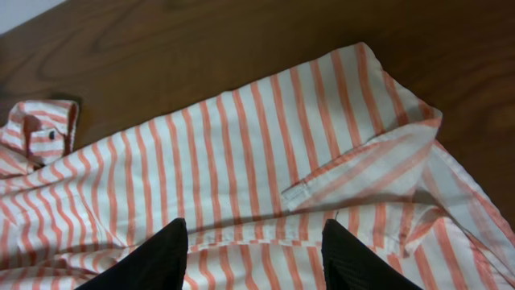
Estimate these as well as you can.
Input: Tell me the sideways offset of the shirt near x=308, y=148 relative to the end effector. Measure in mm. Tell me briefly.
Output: Just about 52 millimeters right.
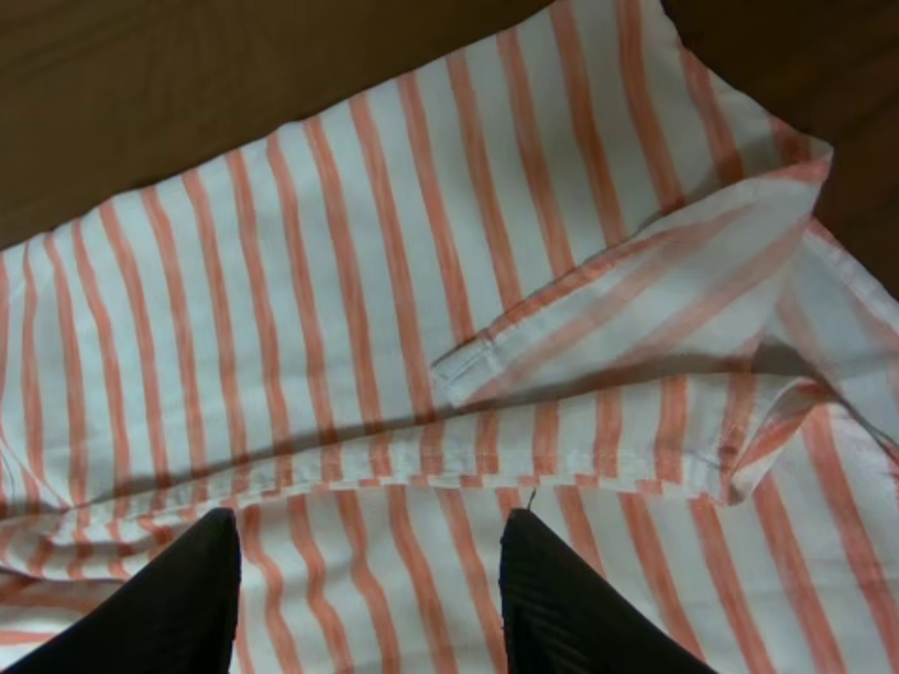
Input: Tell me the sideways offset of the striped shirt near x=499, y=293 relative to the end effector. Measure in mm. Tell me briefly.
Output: Just about 50 millimeters right.
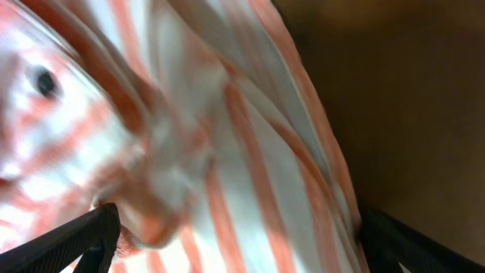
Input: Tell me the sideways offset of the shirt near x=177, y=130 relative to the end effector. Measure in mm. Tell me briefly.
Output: Just about 25 millimeters left.
